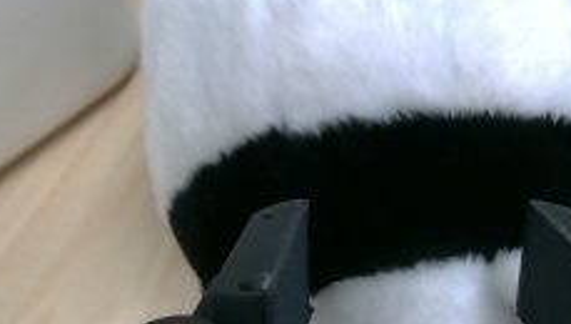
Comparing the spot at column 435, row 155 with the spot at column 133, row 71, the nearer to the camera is the spot at column 435, row 155.
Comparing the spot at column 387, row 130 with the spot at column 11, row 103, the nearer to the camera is the spot at column 387, row 130.
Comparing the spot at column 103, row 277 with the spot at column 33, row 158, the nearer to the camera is the spot at column 103, row 277.
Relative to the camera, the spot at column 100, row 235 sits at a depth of 24 cm.
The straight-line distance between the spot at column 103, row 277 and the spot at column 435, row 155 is 17 cm.
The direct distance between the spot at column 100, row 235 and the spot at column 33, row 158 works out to 6 cm.
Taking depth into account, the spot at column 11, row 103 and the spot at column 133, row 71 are 7 cm apart.
